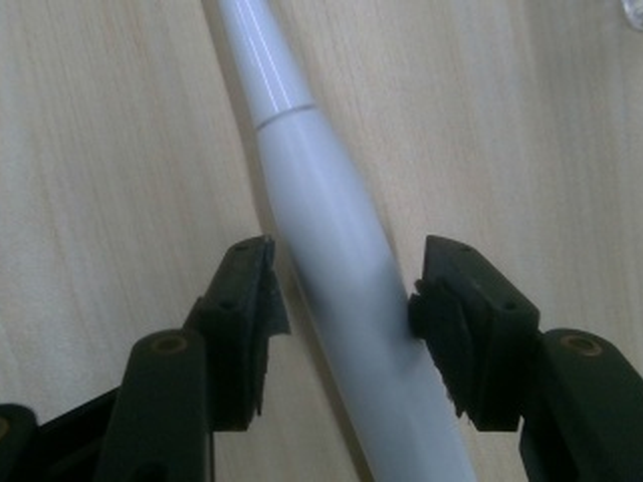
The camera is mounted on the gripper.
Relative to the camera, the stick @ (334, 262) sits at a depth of 0.088 m.
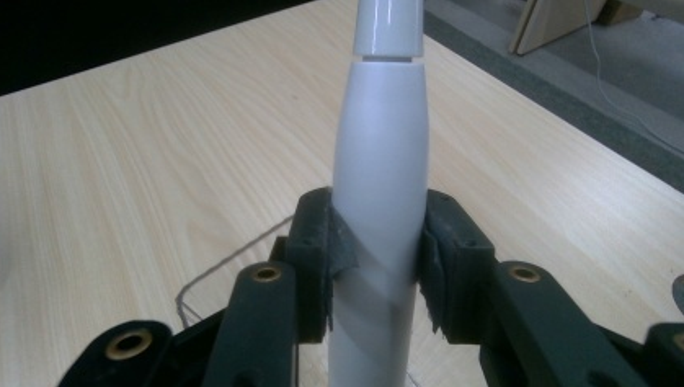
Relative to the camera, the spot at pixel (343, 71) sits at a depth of 0.407 m.
